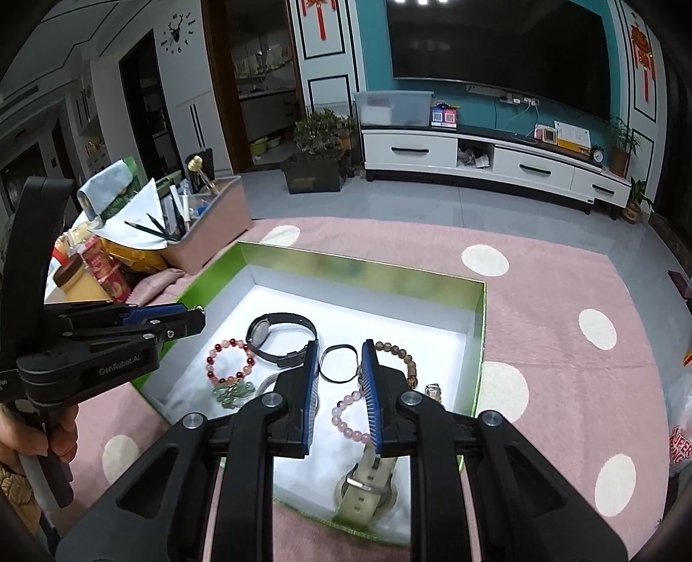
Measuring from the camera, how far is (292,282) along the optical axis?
0.308 metres

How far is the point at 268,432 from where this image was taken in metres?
0.065

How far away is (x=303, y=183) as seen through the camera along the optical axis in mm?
1691

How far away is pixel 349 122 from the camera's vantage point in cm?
160.9

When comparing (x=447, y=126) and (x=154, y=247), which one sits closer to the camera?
(x=154, y=247)

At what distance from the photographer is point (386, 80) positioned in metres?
1.462

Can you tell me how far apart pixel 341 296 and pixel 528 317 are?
0.221 meters

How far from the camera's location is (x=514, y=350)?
0.227 m

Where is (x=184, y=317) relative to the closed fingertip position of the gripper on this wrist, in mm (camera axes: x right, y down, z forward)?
(-113, -11, 34)

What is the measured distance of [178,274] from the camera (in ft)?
1.256

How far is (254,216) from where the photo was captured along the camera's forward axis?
1.567 m

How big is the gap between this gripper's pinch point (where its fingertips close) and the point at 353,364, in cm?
12.4

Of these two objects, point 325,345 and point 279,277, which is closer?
point 325,345

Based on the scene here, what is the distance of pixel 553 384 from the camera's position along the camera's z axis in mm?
186

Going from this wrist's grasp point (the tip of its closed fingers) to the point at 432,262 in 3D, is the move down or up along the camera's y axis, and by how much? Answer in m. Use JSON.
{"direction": "up", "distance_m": 0.061}

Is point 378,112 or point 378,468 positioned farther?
point 378,112

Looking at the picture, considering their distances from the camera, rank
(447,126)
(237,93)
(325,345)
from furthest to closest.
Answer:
(237,93) > (447,126) > (325,345)

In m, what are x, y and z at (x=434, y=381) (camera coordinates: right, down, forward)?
(0.083, 0.092, 0.218)

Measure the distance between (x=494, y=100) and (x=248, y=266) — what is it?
1932mm

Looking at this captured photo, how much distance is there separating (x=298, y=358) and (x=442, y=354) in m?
0.138

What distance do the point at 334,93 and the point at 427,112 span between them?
2.427 feet

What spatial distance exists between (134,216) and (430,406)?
0.559m

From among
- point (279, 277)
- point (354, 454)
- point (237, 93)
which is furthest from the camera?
point (237, 93)

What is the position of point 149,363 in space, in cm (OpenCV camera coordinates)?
(-9.7, 4.2, 10.4)

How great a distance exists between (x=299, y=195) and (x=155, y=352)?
1733 millimetres

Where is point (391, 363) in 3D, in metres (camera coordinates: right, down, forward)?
(0.046, 0.078, 0.240)

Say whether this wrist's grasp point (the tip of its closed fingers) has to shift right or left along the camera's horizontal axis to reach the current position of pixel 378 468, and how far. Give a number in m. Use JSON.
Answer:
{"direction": "right", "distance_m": 0.019}
